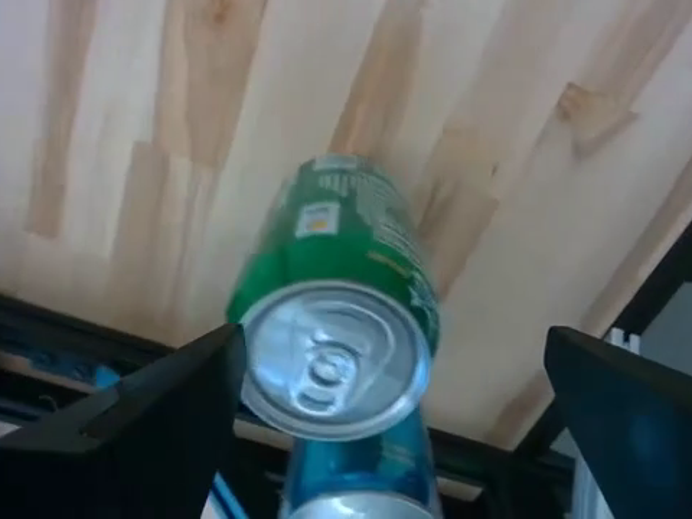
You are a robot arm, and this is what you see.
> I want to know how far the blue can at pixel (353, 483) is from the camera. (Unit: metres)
0.137 metres
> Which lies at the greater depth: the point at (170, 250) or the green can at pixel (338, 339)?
the point at (170, 250)
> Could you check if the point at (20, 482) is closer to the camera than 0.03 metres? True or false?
false
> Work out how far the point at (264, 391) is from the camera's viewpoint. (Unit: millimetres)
122 millimetres
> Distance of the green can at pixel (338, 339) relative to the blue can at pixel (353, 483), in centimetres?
5.0 centimetres
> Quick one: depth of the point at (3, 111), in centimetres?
21.8 centimetres
